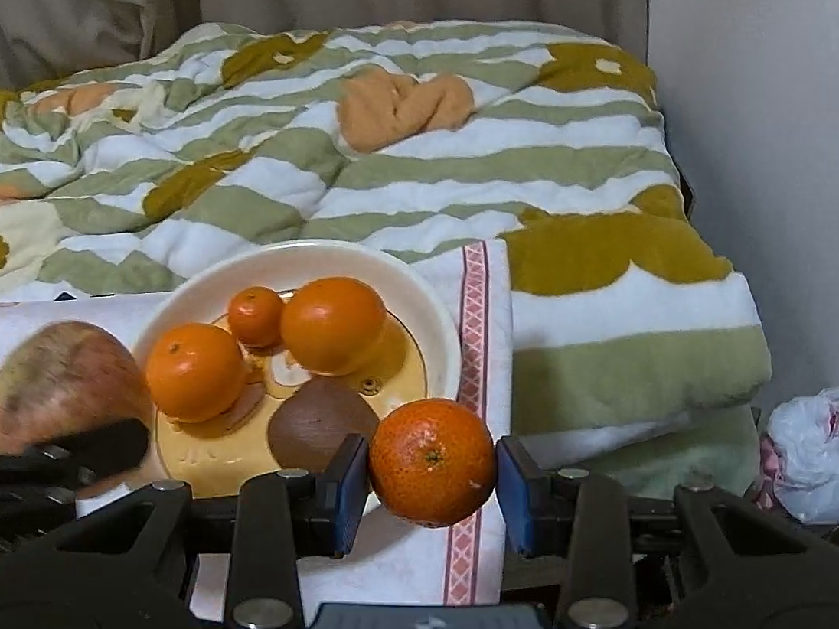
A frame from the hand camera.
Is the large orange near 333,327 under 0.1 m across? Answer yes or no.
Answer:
yes
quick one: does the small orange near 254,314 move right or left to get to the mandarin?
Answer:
right
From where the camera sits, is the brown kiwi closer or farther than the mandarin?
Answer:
farther
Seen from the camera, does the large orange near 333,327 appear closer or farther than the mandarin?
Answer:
farther
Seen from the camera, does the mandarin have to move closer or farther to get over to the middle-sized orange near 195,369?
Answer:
farther
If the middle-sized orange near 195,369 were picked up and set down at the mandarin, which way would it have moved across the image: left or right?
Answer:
right
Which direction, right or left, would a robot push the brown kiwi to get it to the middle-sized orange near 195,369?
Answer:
left
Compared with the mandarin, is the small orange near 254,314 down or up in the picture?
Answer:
up
